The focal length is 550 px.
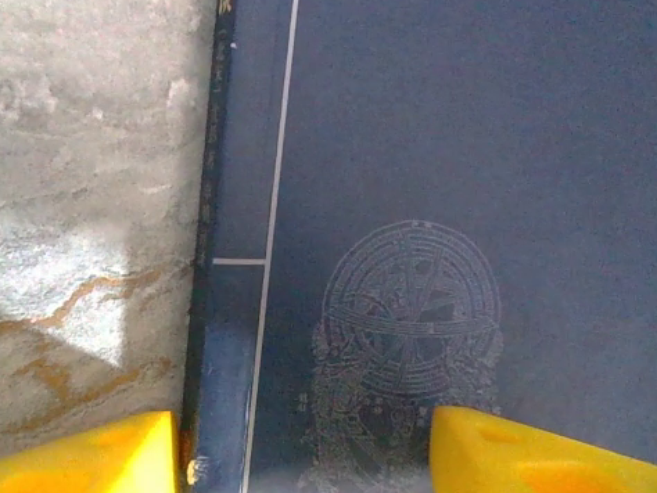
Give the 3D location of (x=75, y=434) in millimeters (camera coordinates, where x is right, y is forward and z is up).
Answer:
(-40, 83, -30)

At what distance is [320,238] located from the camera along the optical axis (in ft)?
0.29

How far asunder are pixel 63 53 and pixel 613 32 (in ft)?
0.32

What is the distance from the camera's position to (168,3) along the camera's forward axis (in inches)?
3.10

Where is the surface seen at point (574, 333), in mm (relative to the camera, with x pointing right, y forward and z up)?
(49, 111, -17)

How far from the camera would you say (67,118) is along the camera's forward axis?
74mm

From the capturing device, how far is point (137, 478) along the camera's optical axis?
0.235ft

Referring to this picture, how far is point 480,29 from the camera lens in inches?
3.78

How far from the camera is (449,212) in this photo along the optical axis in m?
0.10

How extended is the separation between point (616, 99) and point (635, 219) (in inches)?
0.96

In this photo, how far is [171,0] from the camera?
79 mm

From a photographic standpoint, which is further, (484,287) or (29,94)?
(484,287)

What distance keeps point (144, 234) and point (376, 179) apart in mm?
39

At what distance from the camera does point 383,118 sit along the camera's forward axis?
0.09 m

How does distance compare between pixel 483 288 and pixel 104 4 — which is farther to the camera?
pixel 483 288

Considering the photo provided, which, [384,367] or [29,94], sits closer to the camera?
[29,94]

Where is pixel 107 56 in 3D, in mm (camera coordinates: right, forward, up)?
(-32, 75, 27)

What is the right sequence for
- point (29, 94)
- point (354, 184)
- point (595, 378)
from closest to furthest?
point (29, 94) < point (354, 184) < point (595, 378)

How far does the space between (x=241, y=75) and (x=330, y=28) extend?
1.7cm

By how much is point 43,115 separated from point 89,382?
4.1 centimetres

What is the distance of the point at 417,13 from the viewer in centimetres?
9.1

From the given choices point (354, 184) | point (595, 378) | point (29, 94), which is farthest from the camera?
point (595, 378)
